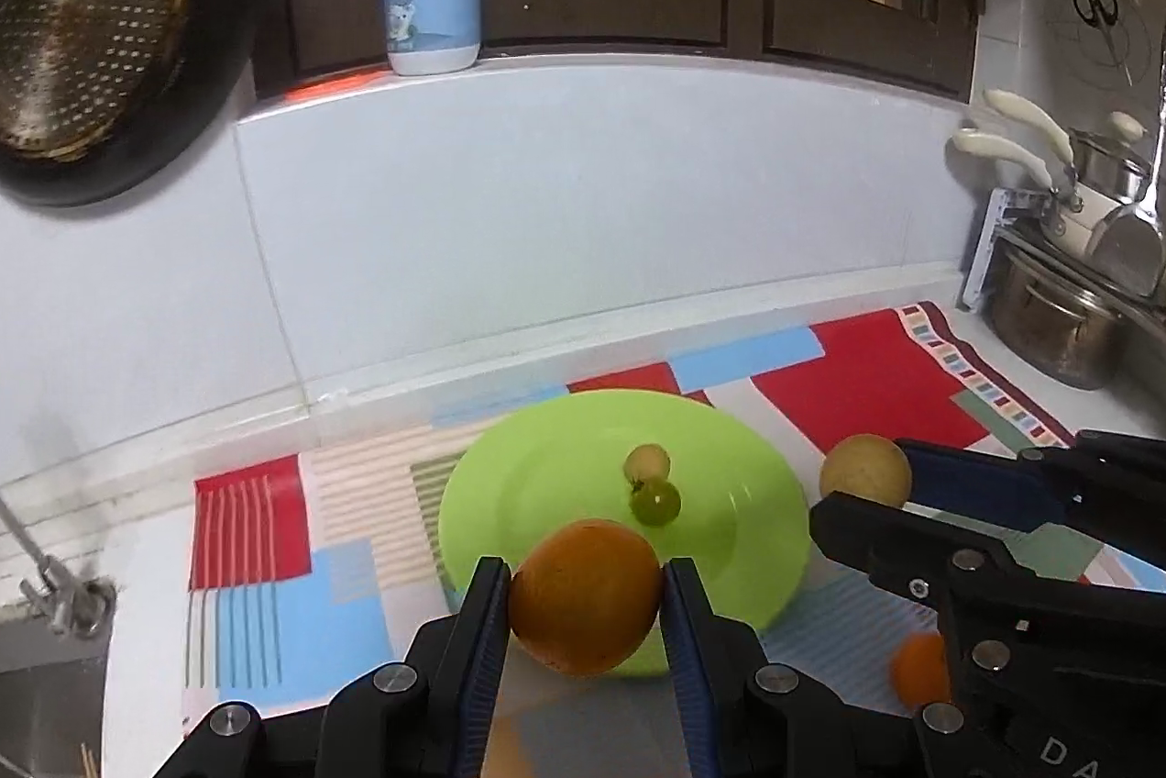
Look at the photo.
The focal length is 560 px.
[request] Which would the camera see as farther away: the green plate or the orange fruit located at column 588, row 587?
[a] the orange fruit [b] the green plate
[reply] [b] the green plate
[request] Before I do anything, I need to know how wide the orange fruit located at column 588, row 587 is.
[a] 1.6 cm [b] 3.1 cm
[reply] [b] 3.1 cm
[request] How far away does the green fruit located at column 654, row 496 sit from the point where this was shot?
[a] 48.4 cm [b] 32.8 cm
[reply] [b] 32.8 cm
